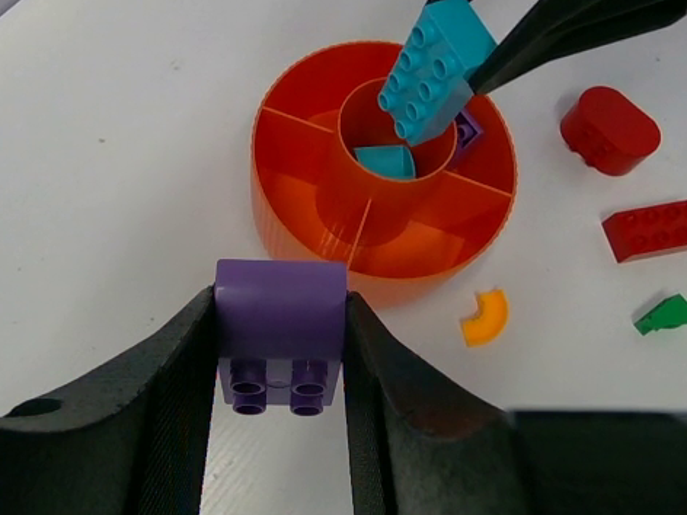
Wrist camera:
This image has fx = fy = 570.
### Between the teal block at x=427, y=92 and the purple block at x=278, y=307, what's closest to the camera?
The purple block.

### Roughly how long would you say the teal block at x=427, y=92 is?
6.2 centimeters.

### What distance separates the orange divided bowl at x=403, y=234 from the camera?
37.2 centimeters.

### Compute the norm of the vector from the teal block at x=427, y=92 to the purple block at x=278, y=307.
14.2 centimeters.

